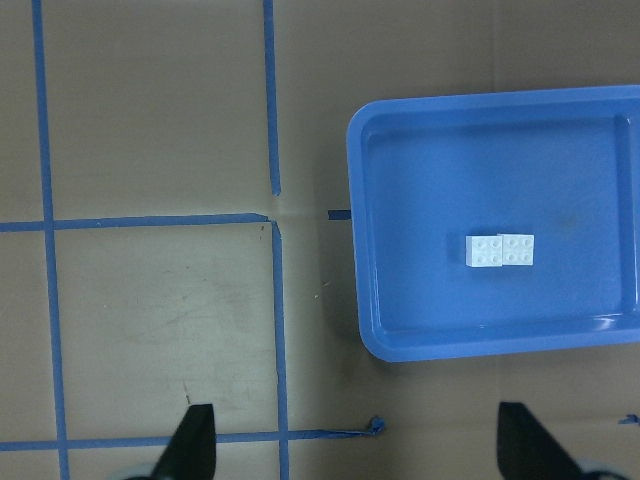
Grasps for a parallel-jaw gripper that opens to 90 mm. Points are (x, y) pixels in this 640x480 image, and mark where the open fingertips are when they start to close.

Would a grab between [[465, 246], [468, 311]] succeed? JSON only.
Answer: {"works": false, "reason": "finger_hits_object"}

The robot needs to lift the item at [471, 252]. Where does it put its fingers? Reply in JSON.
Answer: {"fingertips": [[495, 274], [496, 223]]}

